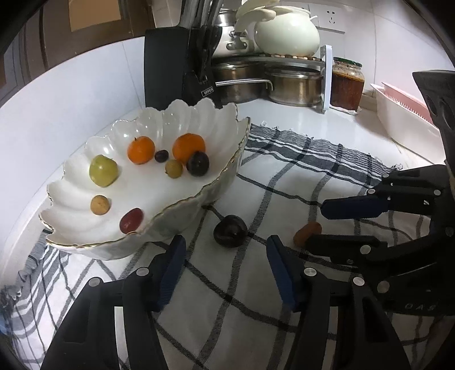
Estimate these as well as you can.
Operator: If the box drawn around the jar is expanded until it covers the green fruit at (x=103, y=170) too, which vertical edge of the box stays where it was, the left or right one?
Robot: right
Operator: Counting pixel columns from the left edge, does the green fruit at (x=103, y=170) sit in a higher-numbered column than the black knife block at (x=182, y=65)?
Robot: no
Operator: With two side-by-side cameras at this spot, which would have the smaller pixel offset between views: the dark plum or the green fruit at (x=103, y=170)?
Robot: the green fruit
Operator: Suppose the jar and the dark plum traded spots. Would the jar then be farther from the camera than the dark plum?
Robot: no
Operator: A guess about which side of the jar the dark plum is on turned out correct. Which side was guessed, right or left?
Robot: left
Operator: Scanning this photo from bottom to top, which of the jar or the dark plum do you reach last?
Robot: the jar
